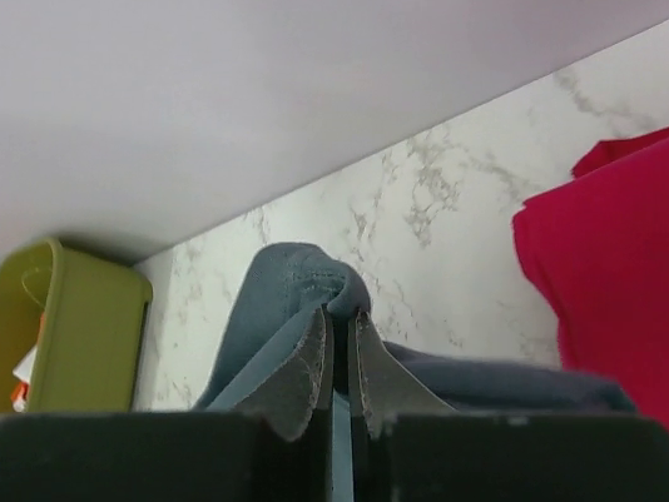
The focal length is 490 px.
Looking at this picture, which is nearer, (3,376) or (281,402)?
(281,402)

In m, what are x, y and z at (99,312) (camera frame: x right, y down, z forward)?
(-0.357, 0.094, 0.752)

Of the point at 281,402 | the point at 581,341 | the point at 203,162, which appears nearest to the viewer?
the point at 281,402

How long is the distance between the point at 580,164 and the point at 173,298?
62.3 cm

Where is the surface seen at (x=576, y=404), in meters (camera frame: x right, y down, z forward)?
(0.091, 0.058, 0.179)

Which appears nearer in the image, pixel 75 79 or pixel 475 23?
pixel 475 23

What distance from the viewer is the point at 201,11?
39.4 centimetres

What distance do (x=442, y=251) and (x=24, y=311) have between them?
2.580 ft

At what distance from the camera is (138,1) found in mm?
383

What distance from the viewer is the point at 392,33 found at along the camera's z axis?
42.2 centimetres

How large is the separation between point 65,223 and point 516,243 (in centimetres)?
65.5

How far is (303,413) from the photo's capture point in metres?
0.075

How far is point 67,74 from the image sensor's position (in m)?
0.452

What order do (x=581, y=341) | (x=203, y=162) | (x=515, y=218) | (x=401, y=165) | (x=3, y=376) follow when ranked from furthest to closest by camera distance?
(x=3, y=376) > (x=203, y=162) > (x=401, y=165) > (x=515, y=218) > (x=581, y=341)

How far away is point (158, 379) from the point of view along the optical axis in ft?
2.511

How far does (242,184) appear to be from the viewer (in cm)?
65.8

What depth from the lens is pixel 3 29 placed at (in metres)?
0.402

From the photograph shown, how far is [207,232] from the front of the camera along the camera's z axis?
2.560 ft

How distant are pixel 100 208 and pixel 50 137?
0.582ft

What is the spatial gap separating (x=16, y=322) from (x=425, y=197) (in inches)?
30.50

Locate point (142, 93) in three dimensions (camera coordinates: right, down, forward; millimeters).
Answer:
(-187, -154, 481)

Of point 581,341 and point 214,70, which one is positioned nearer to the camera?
point 581,341

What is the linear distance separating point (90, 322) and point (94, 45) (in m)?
0.453
